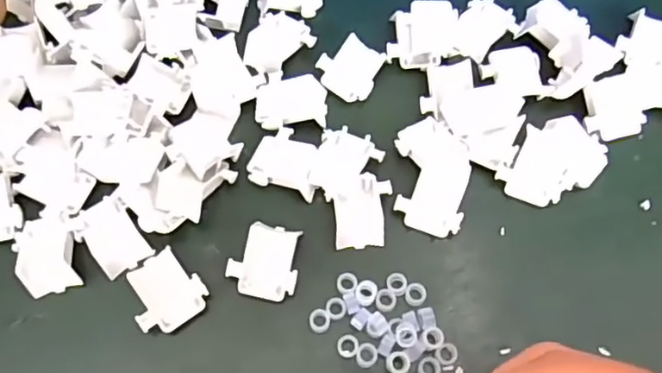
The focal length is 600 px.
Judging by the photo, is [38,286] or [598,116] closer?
[38,286]

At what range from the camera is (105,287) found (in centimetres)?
26.0

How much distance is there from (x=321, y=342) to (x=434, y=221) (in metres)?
0.072

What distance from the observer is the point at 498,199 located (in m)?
0.276

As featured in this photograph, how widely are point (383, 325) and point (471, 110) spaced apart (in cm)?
10.9

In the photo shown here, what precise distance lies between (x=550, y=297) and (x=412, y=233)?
2.57 inches

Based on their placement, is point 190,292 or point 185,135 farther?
point 185,135

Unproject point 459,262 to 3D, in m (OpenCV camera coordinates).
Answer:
(0.056, 0.033, 0.266)

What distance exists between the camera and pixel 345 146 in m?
0.281

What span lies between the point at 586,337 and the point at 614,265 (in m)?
0.036

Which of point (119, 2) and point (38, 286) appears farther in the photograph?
point (119, 2)

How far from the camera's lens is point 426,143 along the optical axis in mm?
281

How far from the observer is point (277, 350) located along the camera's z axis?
9.76 inches

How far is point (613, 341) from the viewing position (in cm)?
25.3

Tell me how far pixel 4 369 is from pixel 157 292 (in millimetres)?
70

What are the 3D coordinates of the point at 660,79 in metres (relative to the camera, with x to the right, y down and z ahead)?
(0.163, -0.053, 0.298)

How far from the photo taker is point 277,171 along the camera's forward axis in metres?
0.276

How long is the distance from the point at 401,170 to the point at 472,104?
1.91 inches

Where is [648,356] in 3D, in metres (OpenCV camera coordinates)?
(0.132, 0.070, 0.251)

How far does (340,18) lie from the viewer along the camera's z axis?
311 mm

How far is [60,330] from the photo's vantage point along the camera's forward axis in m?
0.255
